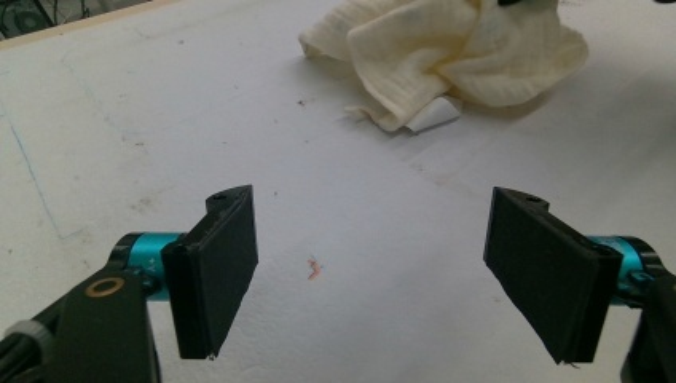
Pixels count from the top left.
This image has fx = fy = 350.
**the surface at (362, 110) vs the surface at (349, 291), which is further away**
Probably the surface at (362, 110).

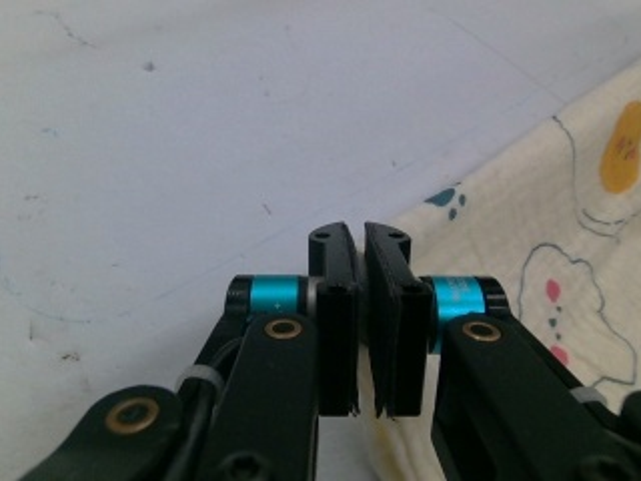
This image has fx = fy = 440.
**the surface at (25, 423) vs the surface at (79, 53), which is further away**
Probably the surface at (79, 53).

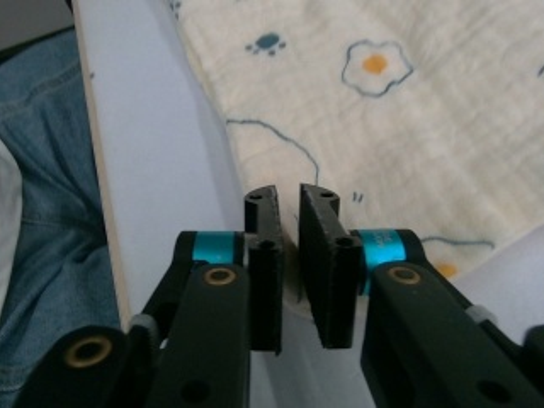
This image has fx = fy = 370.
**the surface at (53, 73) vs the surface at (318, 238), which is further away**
Probably the surface at (53, 73).

